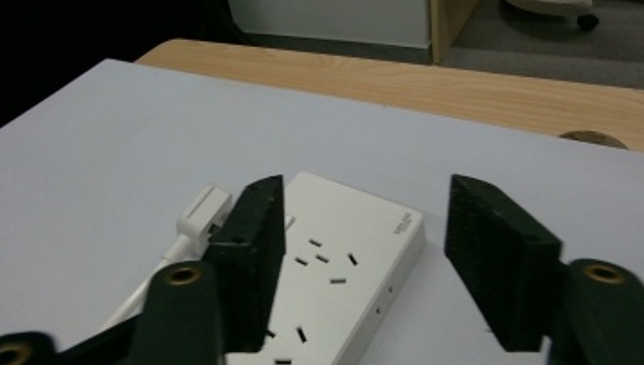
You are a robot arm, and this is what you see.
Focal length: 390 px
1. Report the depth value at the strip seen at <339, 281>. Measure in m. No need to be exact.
It's 0.19 m away.
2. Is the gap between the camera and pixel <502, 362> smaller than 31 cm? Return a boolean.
true
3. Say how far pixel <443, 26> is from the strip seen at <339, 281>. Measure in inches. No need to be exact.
I'd say 56 in.
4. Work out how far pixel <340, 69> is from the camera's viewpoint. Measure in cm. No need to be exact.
The camera is 41 cm from pixel <340, 69>.
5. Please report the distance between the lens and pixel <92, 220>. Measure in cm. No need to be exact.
It's 30 cm away.
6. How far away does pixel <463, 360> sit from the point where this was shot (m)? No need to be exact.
I'd say 0.17 m.
